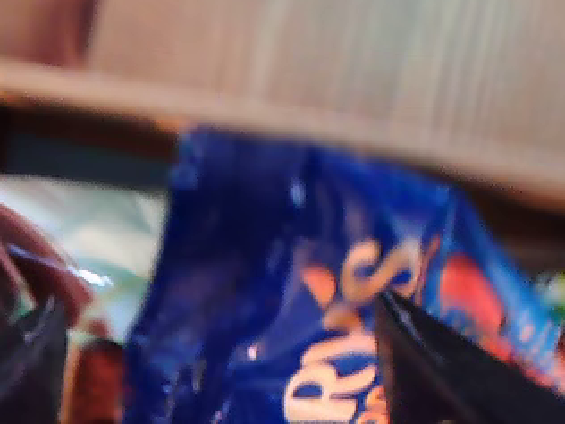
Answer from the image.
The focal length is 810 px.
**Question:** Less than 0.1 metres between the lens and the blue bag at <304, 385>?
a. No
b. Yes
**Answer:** a

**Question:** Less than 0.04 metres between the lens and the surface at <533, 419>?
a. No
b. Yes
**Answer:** a

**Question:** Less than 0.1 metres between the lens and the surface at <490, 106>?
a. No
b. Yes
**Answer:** a

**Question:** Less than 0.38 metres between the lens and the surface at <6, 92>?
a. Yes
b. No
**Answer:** a

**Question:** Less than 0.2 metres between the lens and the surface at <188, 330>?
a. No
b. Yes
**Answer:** b

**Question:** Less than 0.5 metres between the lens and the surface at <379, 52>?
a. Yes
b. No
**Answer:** a

